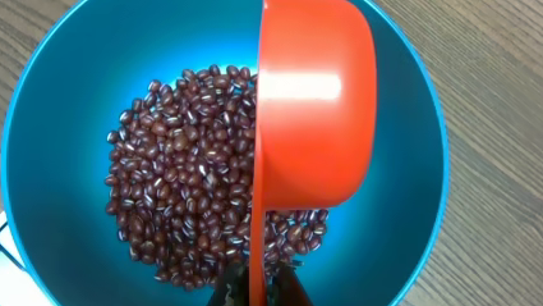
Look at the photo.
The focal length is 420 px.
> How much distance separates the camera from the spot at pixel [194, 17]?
202 mm
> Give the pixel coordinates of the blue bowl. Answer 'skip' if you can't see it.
[58, 97]
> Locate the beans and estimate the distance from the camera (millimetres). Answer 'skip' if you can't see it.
[184, 187], 201 mm
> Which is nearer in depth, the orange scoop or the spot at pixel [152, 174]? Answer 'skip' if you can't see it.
the orange scoop
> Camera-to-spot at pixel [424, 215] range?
163 mm
